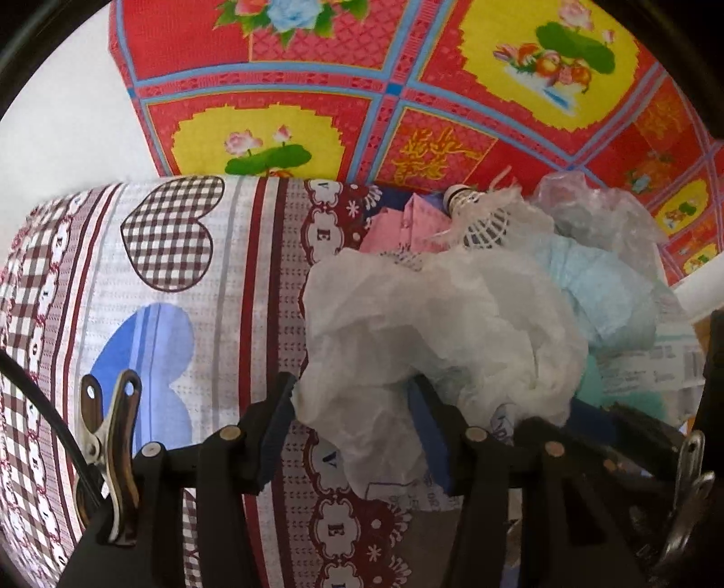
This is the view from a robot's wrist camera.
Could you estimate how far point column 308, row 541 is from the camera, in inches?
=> Its depth is about 3.8 in.
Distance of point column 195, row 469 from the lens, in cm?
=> Around 6.2 cm.
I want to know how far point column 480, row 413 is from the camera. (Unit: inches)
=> I'd say 3.8 in.
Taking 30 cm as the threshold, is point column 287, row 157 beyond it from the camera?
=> No.
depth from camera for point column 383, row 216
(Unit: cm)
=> 14.3 cm.
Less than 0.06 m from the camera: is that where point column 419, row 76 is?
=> No.
